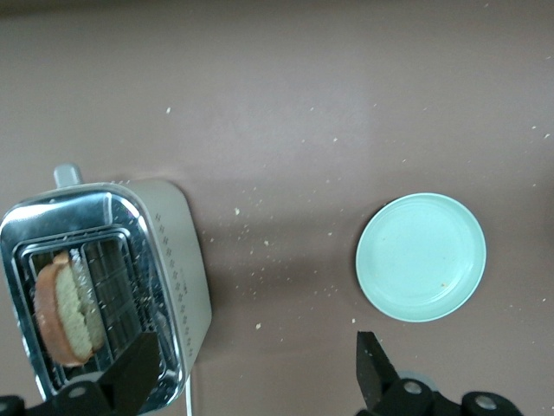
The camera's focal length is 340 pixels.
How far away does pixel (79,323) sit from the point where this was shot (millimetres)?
It's about 321 mm away.

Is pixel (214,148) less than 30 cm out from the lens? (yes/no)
No

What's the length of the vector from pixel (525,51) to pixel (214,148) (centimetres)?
Roughly 48.3 cm in a straight line.

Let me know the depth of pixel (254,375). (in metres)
It's 0.543 m away.

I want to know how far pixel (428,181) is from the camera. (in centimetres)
Approximately 51.2 cm.

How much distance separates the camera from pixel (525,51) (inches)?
Roughly 19.4 in from the viewpoint.

